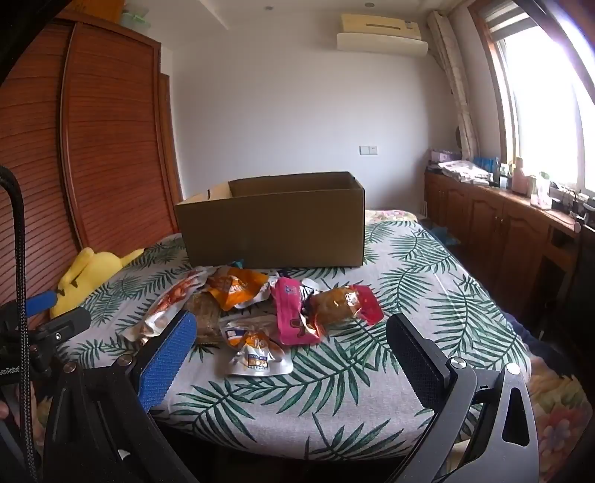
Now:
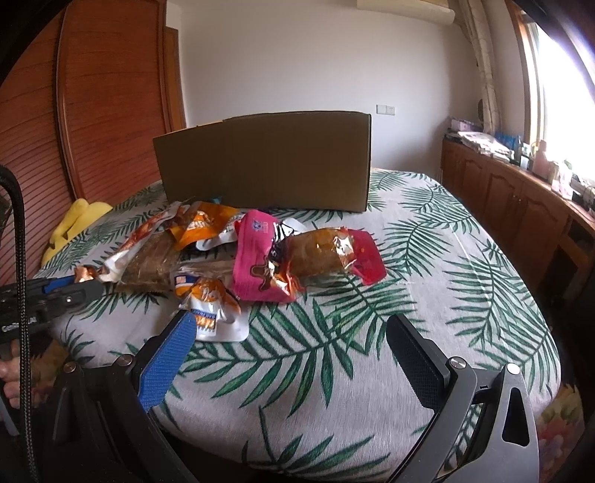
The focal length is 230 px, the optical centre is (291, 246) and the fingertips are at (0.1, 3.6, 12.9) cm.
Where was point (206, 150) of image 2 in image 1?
[227, 220]
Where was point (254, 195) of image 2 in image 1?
[269, 257]
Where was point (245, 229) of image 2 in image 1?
[280, 293]
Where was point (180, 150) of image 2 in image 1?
[203, 220]
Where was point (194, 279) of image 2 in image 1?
[242, 332]
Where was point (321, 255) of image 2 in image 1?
[338, 308]
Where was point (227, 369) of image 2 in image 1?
[284, 393]
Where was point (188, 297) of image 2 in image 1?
[244, 346]
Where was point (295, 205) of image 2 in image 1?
[305, 265]
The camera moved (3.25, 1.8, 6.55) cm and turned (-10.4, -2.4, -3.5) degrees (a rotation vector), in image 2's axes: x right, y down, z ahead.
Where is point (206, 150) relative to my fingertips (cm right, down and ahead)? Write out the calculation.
Same point in image 1: (227, 220)
Lens distortion: too large to triangulate
Estimated depth: about 26.4 cm
Right of the camera: about -11.0 cm
Down from the camera: about -12.4 cm
Offset = (right, down, depth) - fingertips = (-11.0, -12.4, 26.4) - (0.1, 3.6, 12.9) = (-11.1, -16.0, 13.5) cm
Between the fingers? no
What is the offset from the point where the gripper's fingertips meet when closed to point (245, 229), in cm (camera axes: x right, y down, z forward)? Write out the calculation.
Same point in image 1: (280, 293)
Lens distortion: small
With the camera's turn undone = (280, 293) rotated by (10.4, 2.4, 3.5) degrees = (288, 250)
Disparity in x = 288 - 245 = 43 px
Pixels from centre = 288 - 291 = -3 px
Depth = (focal length * move right - pixels from centre * move ahead) / disparity = (230 * 3.25 - (-3) * 6.55) / 43 = (747.5 - (-19.65)) / 43 = 767.15 / 43 = 17.8 cm
Right of the camera = (x - centre x) * depth / focal length = (245 - 291) * 17.8 / 230 = -3.6 cm
Down from the camera = (y - centre y) * depth / focal length = (229 - 246) * 17.8 / 230 = -1.3 cm
Offset = (right, down, depth) - fingertips = (-3.6, -1.3, 17.8) - (0.1, 3.6, 12.9) = (-3.7, -4.9, 4.9) cm
Between the fingers? no
